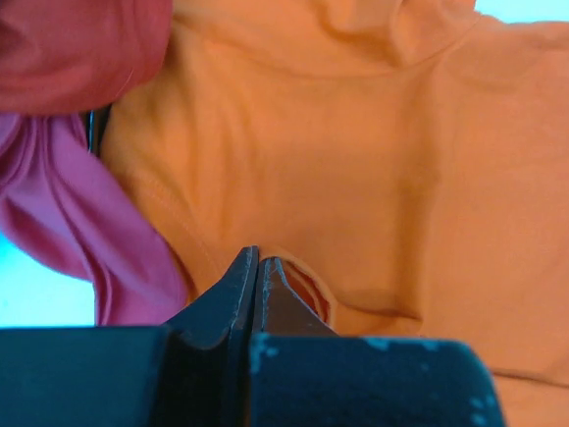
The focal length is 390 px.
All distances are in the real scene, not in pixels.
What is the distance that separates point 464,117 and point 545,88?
52 millimetres

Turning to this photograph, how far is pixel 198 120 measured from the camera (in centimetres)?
22.9

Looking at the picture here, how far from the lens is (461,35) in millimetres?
229

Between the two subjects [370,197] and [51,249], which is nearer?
[51,249]

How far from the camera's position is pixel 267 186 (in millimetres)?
234

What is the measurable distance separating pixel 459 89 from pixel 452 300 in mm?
129

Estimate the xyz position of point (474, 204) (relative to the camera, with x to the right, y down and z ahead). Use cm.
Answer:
(11.7, -0.5, 23.9)

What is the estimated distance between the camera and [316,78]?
231 mm

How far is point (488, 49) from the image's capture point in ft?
0.764

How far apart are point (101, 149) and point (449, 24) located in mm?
209

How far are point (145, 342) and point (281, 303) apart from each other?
6.1 centimetres

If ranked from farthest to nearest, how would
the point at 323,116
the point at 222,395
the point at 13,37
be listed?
the point at 323,116
the point at 13,37
the point at 222,395

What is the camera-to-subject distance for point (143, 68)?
17.3cm

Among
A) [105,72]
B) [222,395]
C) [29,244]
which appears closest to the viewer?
[222,395]

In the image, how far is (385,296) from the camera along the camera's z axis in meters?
0.241

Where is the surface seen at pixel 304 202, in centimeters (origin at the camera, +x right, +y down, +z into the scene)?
(1.2, -0.7, 23.6)

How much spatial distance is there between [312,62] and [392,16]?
0.163 feet

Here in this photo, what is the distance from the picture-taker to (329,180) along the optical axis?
23.5 cm

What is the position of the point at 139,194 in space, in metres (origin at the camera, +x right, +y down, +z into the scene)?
(-0.080, -0.010, 0.212)

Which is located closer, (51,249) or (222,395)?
(222,395)

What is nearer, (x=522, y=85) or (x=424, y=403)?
(x=424, y=403)

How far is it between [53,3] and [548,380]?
0.332 m

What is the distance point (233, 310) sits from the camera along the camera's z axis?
8.7 centimetres
